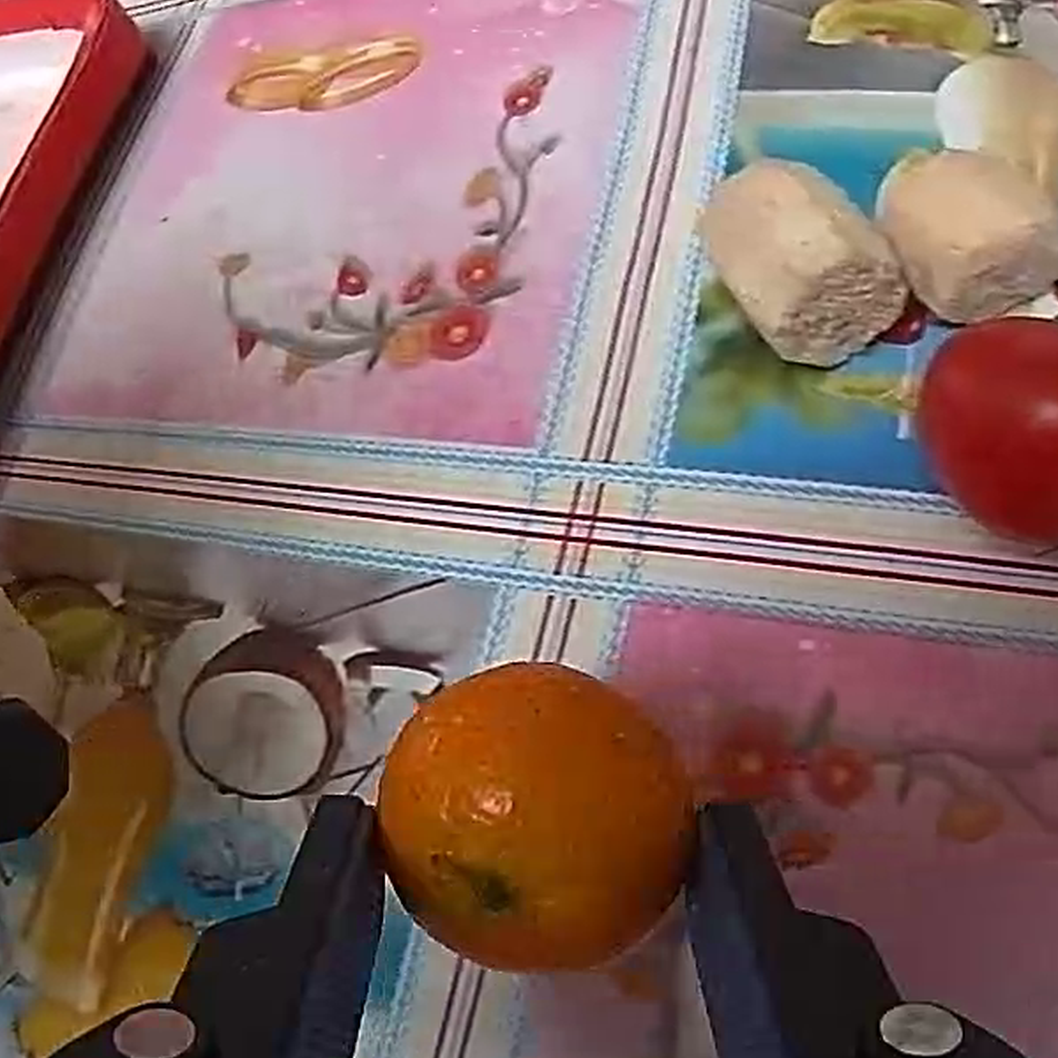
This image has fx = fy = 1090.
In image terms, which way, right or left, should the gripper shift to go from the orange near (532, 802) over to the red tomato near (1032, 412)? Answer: right
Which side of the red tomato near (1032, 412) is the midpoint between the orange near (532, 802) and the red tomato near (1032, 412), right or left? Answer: left
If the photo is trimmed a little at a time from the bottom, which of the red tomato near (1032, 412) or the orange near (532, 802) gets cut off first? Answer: the orange
